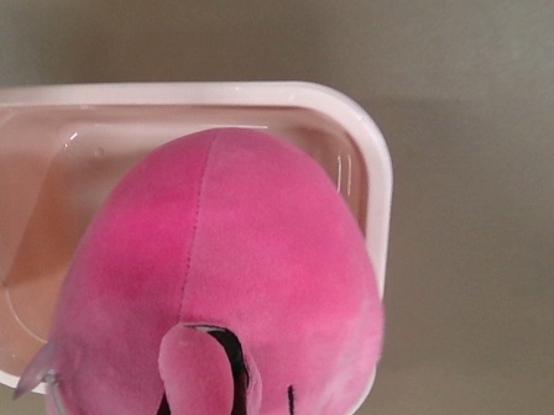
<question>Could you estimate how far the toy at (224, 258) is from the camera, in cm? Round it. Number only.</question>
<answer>17</answer>
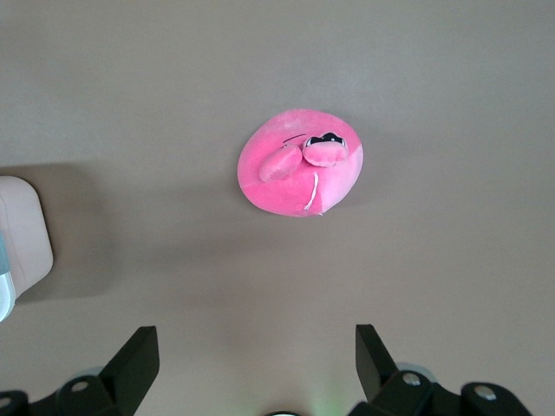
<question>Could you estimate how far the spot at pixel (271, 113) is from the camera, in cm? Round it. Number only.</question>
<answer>56</answer>
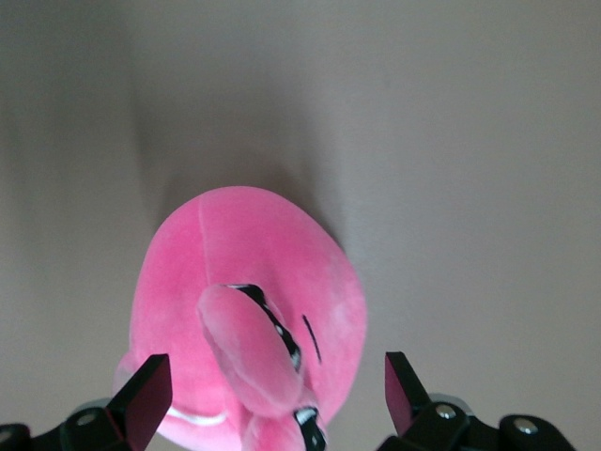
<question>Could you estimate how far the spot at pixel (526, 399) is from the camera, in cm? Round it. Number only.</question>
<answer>33</answer>
